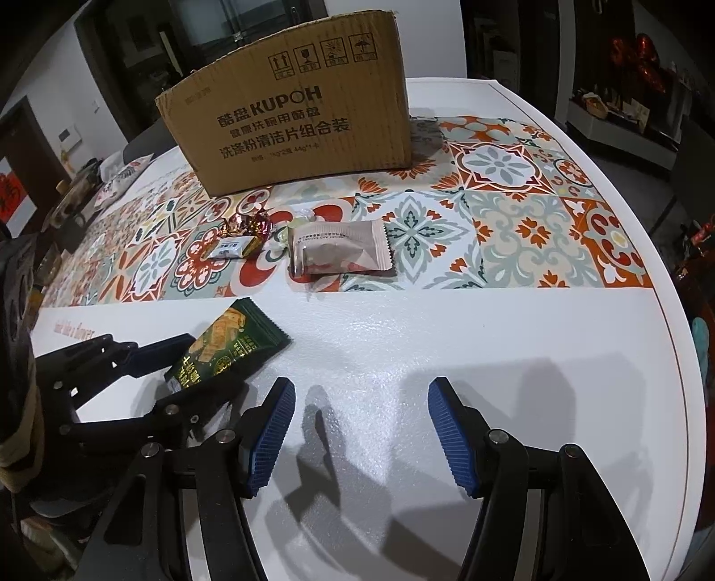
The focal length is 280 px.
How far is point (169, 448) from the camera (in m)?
0.089
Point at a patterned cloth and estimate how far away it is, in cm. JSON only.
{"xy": [514, 224], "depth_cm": 17.4}
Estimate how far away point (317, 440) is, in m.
0.126
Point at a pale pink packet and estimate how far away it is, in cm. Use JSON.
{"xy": [340, 253], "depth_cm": 16.0}
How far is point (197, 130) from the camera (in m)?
0.192
